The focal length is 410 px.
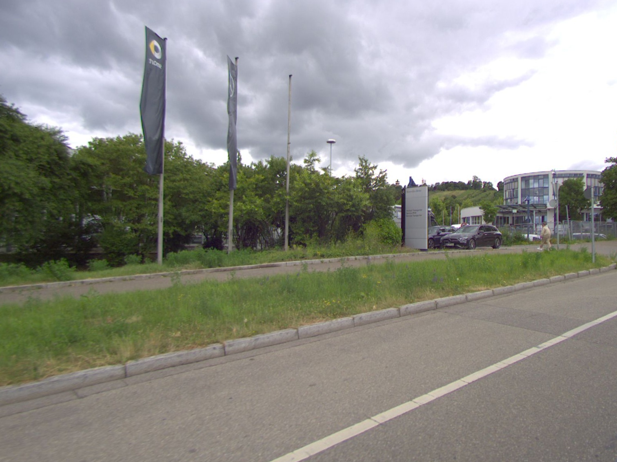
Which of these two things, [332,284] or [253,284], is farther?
[253,284]

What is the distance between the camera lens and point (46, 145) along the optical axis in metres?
13.6

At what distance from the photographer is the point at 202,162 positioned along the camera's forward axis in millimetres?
21836

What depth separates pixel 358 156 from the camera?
20006 millimetres

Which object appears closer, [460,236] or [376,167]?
[376,167]

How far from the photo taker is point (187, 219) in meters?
17.2

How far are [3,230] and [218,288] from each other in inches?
327

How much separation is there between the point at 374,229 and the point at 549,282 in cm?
837

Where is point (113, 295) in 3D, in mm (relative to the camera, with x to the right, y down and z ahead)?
(-3411, 1099, 7384)

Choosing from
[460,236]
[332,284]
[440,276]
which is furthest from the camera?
[460,236]

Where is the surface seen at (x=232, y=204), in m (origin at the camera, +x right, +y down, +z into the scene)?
(-2.77, -0.94, 15.11)

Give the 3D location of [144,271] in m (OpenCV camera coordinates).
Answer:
(-4.46, 1.07, 11.41)

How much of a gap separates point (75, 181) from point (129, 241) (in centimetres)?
295

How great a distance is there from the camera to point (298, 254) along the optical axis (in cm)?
1454

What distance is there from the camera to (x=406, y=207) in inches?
805

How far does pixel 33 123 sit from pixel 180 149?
598cm

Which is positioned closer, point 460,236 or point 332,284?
point 332,284

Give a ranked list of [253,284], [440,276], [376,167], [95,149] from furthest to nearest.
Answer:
[376,167] → [95,149] → [440,276] → [253,284]

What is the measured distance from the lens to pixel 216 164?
21.6 metres

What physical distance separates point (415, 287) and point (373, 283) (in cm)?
85

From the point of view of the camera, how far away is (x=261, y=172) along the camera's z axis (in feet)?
63.9

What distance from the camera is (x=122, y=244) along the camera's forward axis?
16717mm

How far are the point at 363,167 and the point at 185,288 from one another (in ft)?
46.0
